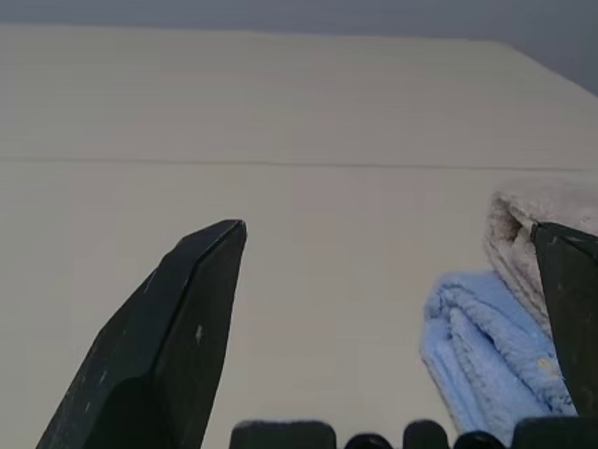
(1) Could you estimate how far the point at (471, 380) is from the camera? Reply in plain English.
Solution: From where the picture was taken, the point at (471, 380) is about 19.2cm away.
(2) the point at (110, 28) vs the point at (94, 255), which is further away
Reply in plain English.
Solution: Of the point at (110, 28) and the point at (94, 255), the more remote from the camera is the point at (110, 28).
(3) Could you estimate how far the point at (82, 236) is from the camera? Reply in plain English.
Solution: The point at (82, 236) lies at roughly 31.7cm from the camera.
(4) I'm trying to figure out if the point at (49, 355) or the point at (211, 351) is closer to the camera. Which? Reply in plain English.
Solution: In this photo, of the point at (49, 355) and the point at (211, 351), the one closer to the camera is the point at (211, 351).
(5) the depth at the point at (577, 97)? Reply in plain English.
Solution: From the viewpoint of this photo, the point at (577, 97) is 64.3cm away.
